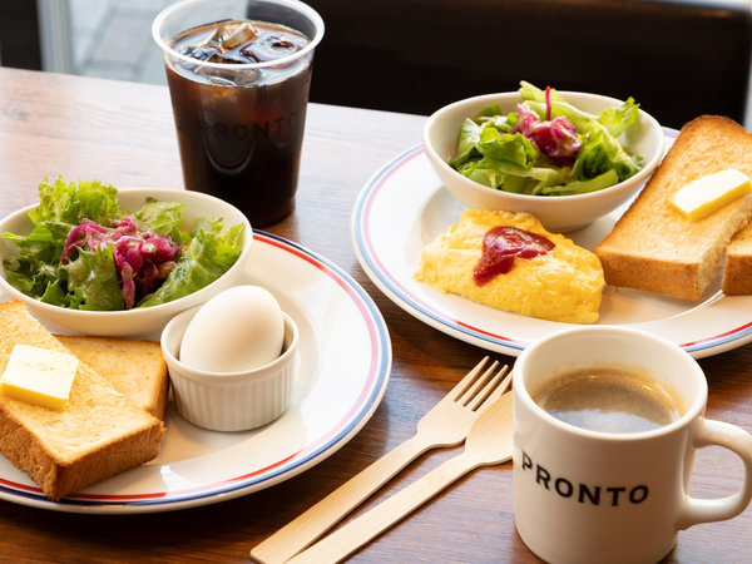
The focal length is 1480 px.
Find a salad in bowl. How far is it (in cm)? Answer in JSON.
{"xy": [543, 152], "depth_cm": 78.8}
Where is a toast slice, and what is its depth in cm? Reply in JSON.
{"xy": [127, 367], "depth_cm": 65.9}
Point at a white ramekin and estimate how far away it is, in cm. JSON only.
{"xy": [229, 387], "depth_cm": 63.4}
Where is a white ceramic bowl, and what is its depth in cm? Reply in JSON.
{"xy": [538, 204], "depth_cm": 75.3}
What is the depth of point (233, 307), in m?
0.642
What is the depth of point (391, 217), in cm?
80.1
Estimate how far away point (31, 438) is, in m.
0.603
